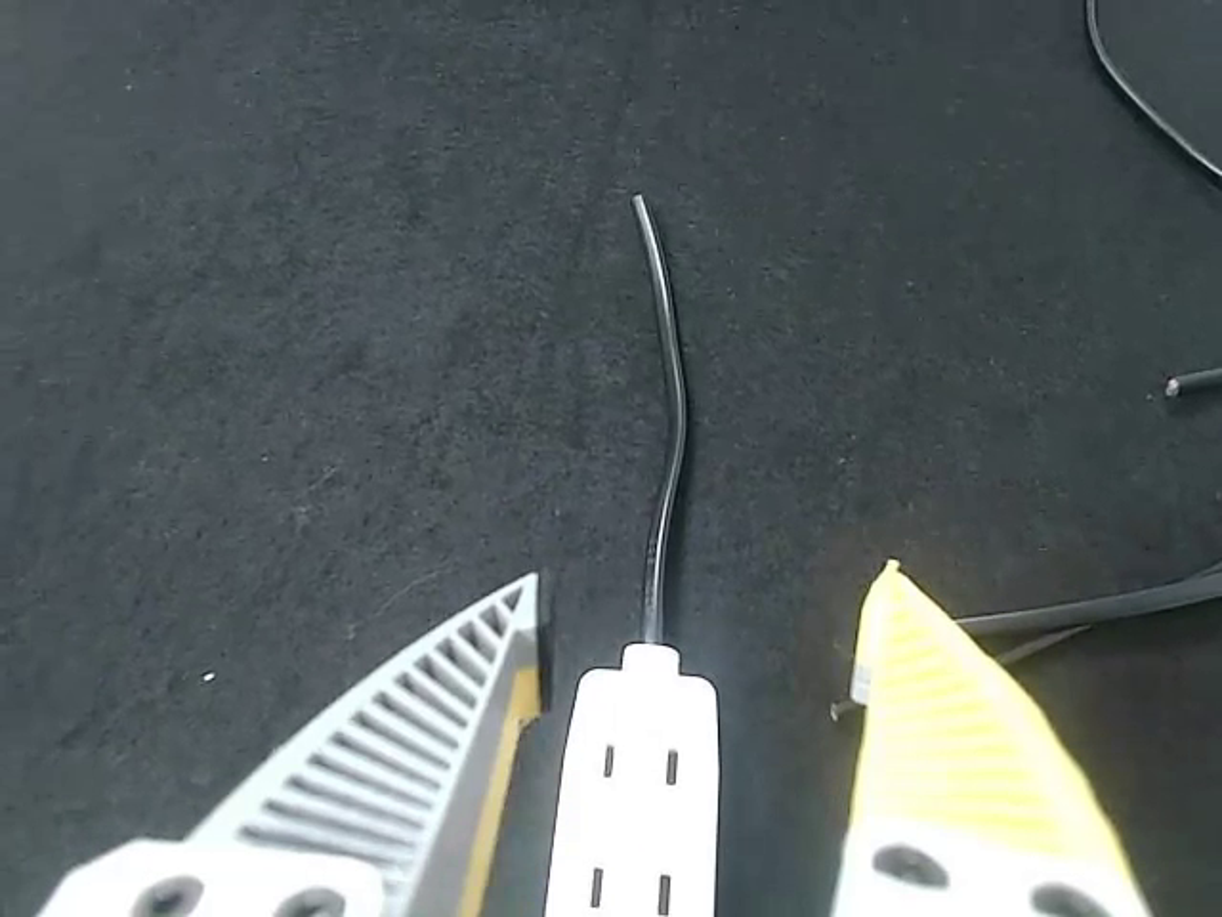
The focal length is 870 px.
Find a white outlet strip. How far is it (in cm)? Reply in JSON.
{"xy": [638, 784], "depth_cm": 16.0}
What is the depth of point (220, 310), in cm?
23.6
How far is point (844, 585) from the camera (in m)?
0.194
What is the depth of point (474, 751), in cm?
9.4
